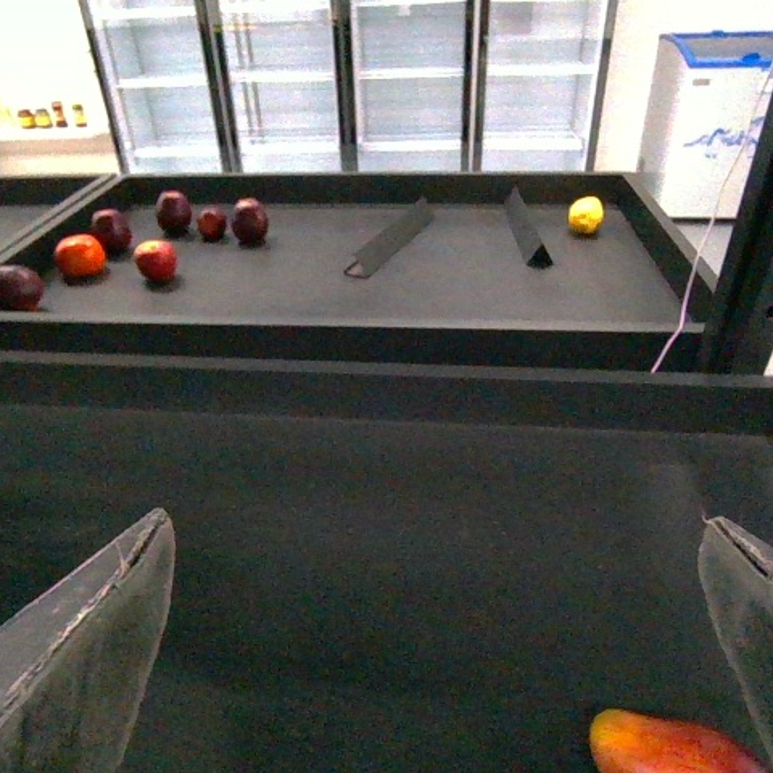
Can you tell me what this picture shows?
A gripper's two jaws reach over a black display table with a red and yellow fruit at its edge, while more fruit sits on another black table in front of empty glass-door coolers.

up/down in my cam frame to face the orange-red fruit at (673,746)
down

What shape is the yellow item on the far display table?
It is roughly round, like a ball.

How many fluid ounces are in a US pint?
16 fluid ounces

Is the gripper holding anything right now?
No, it isn't holding anything.

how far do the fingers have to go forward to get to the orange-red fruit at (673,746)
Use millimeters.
177 millimeters

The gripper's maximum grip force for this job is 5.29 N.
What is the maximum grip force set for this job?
5.29 N

